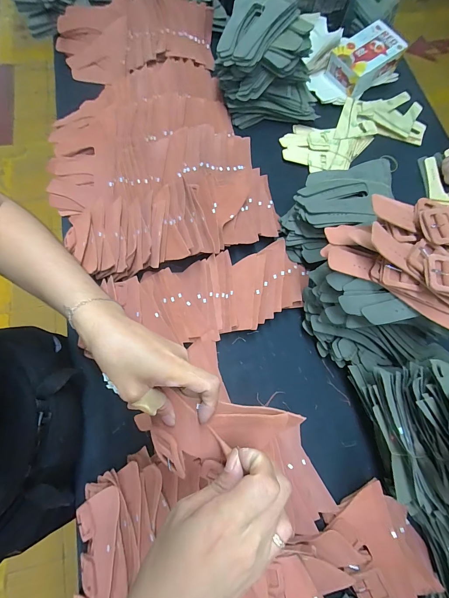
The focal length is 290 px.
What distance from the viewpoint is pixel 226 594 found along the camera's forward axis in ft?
0.581

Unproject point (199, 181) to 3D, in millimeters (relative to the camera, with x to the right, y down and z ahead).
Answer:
(-51, -238, 585)

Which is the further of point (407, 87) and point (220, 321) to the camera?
point (407, 87)

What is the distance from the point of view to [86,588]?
0.422 meters

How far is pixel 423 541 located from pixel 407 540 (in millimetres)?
35

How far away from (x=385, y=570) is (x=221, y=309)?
1.551 feet

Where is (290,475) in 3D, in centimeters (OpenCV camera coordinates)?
(10.6, 28.5, 46.3)

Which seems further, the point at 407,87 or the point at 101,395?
the point at 407,87

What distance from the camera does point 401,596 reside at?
414mm

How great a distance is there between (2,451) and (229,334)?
1.221ft

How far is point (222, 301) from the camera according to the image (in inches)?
21.99

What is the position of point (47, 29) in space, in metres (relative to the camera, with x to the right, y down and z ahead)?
(-0.448, -0.685, 0.731)

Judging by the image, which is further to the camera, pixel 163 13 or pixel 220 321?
pixel 163 13

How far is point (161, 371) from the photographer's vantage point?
0.787 feet

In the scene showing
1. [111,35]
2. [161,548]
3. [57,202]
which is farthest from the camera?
[111,35]

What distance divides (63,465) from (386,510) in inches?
19.11

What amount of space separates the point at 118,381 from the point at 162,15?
961 millimetres

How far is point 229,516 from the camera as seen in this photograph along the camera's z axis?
0.591 feet

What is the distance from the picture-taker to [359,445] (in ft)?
1.674

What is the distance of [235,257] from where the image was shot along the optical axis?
590 millimetres

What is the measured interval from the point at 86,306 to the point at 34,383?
20.4cm

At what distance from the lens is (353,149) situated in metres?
0.713

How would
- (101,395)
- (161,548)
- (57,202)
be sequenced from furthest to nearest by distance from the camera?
(57,202)
(101,395)
(161,548)
